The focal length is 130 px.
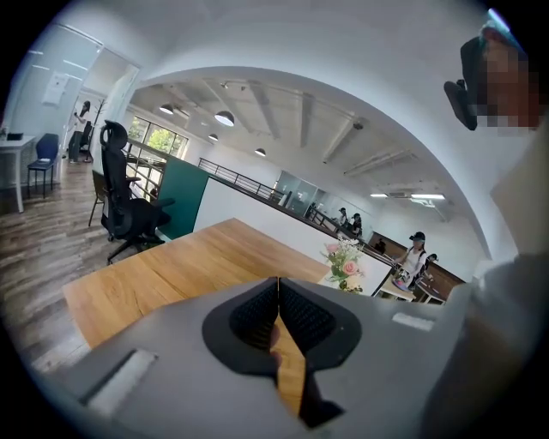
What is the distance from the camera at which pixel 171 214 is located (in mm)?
1080

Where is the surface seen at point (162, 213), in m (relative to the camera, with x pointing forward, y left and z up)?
(1.026, 1.117, 0.031)

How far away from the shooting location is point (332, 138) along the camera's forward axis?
3730 millimetres

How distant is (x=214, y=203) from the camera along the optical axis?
1005 mm

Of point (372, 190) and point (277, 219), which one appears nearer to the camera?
point (277, 219)

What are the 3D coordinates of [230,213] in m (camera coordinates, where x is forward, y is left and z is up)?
(0.998, 0.370, 0.026)

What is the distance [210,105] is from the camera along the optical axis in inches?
142.56

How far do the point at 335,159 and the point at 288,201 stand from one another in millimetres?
2714

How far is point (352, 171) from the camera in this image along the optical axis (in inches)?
185.00

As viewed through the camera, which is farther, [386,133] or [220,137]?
[220,137]

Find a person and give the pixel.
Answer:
(416, 253)

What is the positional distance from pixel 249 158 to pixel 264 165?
0.83 metres

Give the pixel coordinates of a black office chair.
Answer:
(129, 207)

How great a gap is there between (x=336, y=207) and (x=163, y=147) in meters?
7.63

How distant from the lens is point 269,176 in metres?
5.66

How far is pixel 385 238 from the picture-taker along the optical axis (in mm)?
4380

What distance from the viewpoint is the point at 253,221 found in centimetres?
98.3

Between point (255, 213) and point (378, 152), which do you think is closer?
point (255, 213)

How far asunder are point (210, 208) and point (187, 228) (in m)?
0.34
